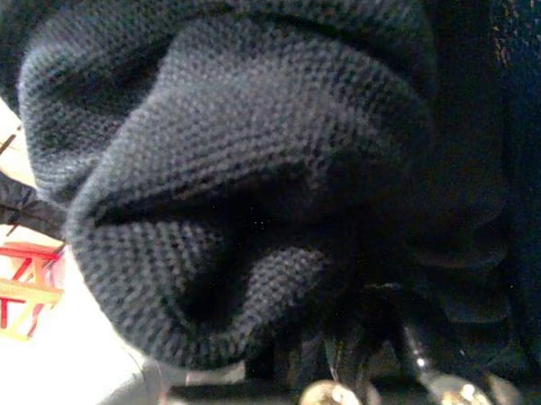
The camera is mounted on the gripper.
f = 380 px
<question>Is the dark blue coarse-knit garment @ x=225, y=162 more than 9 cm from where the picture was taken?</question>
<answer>nope</answer>
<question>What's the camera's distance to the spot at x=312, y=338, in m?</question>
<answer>approximately 0.066 m</answer>
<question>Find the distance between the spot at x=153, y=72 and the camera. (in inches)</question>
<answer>approximately 2.2 in</answer>
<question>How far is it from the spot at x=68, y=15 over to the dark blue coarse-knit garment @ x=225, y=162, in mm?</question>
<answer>approximately 31 mm</answer>
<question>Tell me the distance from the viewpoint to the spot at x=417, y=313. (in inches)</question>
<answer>approximately 2.6 in</answer>
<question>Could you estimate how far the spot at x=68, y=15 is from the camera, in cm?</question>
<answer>approximately 5.2 cm</answer>
